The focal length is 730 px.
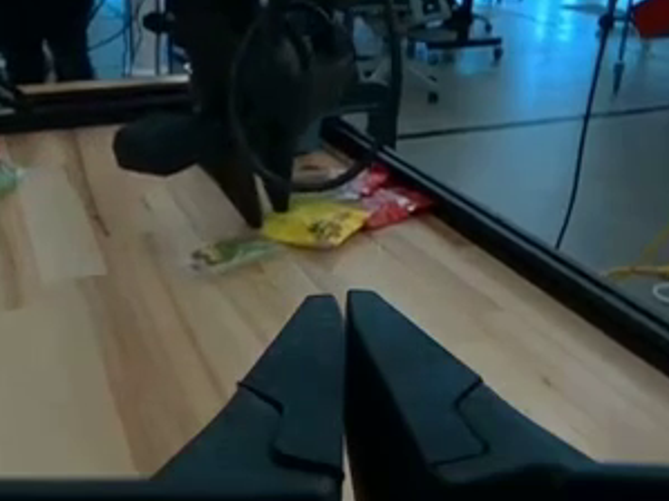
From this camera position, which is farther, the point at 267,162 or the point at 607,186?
the point at 607,186

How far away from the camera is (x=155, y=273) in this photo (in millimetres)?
458

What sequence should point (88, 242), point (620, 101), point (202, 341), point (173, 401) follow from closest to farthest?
point (173, 401)
point (202, 341)
point (88, 242)
point (620, 101)

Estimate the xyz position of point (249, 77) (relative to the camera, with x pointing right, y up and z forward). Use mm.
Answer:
(-54, 108, 445)

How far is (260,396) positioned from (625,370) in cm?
37.4

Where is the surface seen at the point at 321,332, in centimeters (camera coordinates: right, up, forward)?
(-0.2, -1.0, 9.0)

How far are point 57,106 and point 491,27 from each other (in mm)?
4683

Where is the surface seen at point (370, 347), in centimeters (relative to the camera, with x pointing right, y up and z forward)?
(0.4, -1.1, 8.6)

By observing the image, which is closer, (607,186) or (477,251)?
(477,251)

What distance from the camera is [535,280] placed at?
19.10 inches

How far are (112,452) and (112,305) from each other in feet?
0.40

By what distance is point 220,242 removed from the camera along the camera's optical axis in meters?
0.50

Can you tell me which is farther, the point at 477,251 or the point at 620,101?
the point at 620,101

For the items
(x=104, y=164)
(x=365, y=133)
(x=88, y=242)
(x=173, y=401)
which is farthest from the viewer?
(x=365, y=133)

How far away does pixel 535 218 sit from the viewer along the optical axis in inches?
106.64

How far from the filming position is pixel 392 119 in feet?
2.52

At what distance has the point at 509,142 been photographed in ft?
11.42

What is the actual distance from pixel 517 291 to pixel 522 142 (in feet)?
10.35

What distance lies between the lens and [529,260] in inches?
19.31

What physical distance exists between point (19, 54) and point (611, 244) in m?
2.13

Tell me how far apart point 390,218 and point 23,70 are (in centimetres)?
66.3

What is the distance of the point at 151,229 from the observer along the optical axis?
1.686ft

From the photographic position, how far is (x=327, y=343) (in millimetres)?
87
